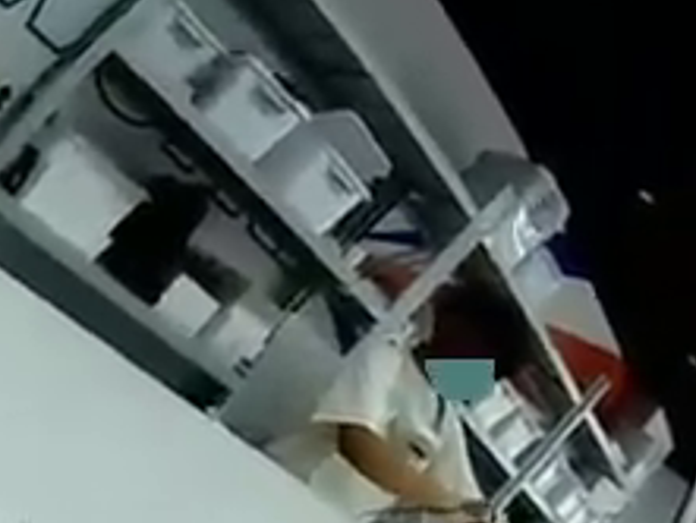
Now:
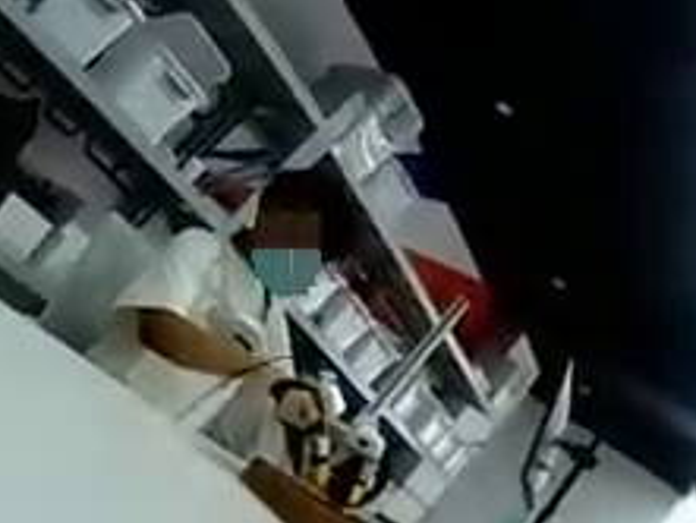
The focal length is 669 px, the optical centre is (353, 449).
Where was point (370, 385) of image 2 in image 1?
[512, 460]
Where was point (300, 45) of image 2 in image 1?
[451, 133]
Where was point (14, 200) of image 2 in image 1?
[183, 280]
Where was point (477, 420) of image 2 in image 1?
[611, 492]
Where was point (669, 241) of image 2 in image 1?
out of view
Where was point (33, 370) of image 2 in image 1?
[271, 519]
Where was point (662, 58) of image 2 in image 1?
out of view
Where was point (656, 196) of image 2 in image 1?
out of view
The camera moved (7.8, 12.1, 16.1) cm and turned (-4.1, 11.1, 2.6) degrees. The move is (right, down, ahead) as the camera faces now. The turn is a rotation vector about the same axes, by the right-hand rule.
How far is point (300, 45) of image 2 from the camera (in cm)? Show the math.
In image 1: (451, 133)
Lens distortion: too large to triangulate
Depth: about 271.3 cm
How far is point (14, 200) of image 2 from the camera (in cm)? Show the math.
In image 1: (183, 280)
Lens distortion: too large to triangulate
Depth: about 196.7 cm
